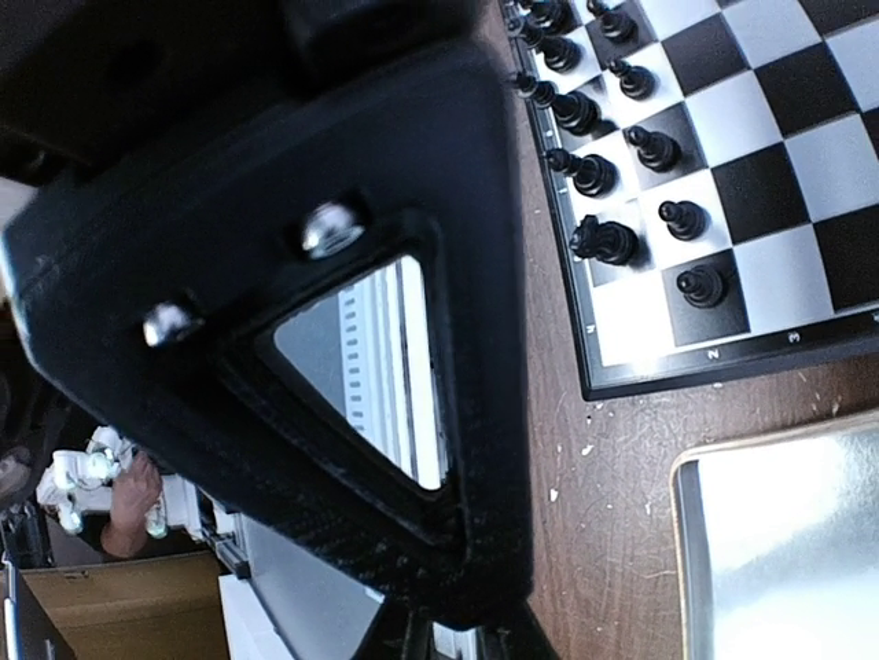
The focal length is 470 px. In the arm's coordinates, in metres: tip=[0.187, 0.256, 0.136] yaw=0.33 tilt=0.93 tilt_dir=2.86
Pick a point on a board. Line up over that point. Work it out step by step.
Board: pixel (764, 96)
Where the gripper would land: (670, 468)
Error right in the picture ≈ 0.056 m
Error up in the picture ≈ 0.138 m
Picture right, in the arm's axes = (cos(yaw), sin(yaw)) = (cos(0.33), sin(0.33)) = (0.946, 0.324)
Picture up, in the arm's axes = (-sin(yaw), cos(yaw)) = (-0.324, 0.946)
Move = error right × picture right + error up × picture up = 0.056 × (0.946, 0.324) + 0.138 × (-0.324, 0.946) = (0.008, 0.149) m
Target = tip + move = (0.187, 0.256) + (0.008, 0.149) = (0.195, 0.405) m
Distance to move = √(0.008² + 0.149²) = 0.149 m
Lined up already (within 0.02 m)? 0.149 ≥ 0.02, so no
